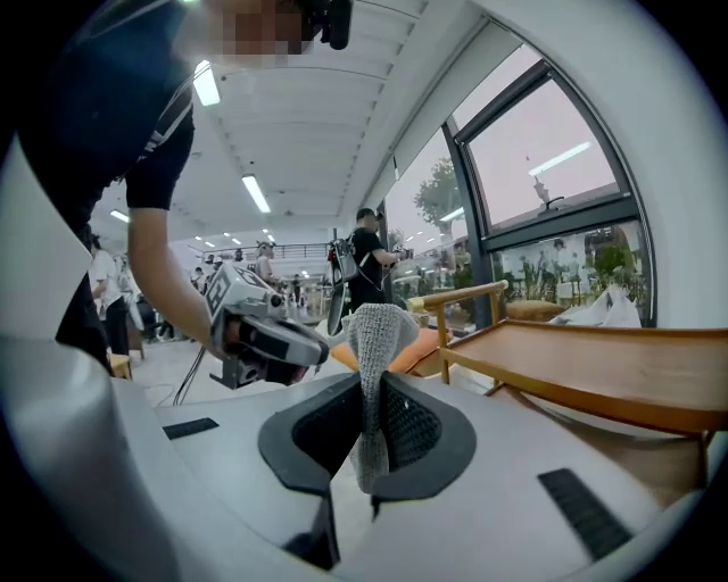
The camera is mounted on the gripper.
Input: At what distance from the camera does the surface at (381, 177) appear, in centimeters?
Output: Maybe 222.6 centimeters.
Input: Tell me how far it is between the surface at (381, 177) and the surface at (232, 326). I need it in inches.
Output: About 104.6 inches.
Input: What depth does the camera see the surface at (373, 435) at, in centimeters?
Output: About 8.9 centimeters.
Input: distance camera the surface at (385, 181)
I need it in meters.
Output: 2.147 meters or so.
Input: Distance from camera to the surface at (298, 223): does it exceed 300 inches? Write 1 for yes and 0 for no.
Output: 0
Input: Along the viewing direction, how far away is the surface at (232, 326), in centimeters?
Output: 17.3 centimeters, roughly.
